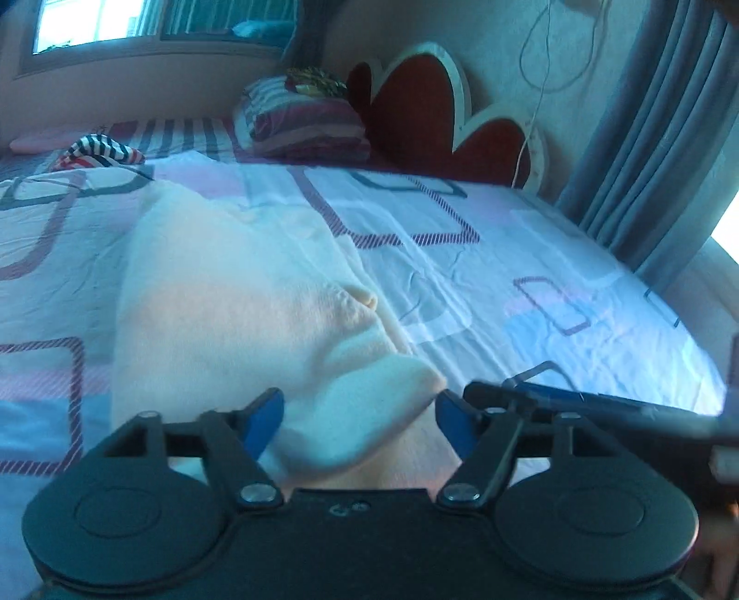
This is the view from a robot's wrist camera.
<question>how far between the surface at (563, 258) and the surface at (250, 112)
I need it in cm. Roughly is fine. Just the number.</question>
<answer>140</answer>
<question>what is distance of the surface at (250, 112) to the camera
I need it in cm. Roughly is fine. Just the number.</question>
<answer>129</answer>
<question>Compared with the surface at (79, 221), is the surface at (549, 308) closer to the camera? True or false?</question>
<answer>False</answer>
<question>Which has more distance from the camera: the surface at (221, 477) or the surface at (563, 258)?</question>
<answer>surface at (563, 258)</answer>
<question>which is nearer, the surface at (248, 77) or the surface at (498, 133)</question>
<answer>surface at (498, 133)</answer>
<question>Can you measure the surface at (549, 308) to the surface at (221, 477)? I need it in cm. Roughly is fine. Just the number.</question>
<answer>44</answer>
